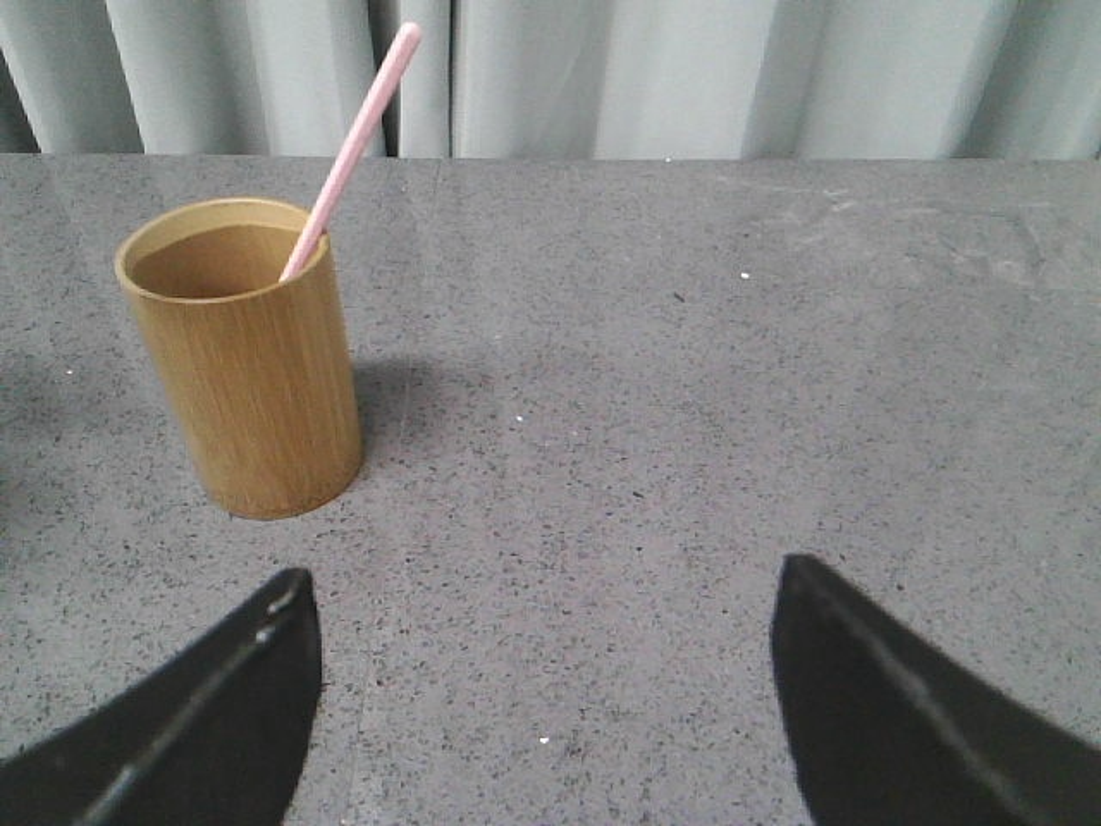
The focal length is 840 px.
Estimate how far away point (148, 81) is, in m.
0.64
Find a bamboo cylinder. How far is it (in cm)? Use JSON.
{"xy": [246, 348], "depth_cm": 33.3}
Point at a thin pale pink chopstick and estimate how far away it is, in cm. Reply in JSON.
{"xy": [406, 38], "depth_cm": 31.1}
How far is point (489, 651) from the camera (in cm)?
35.8
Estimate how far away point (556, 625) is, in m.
0.37
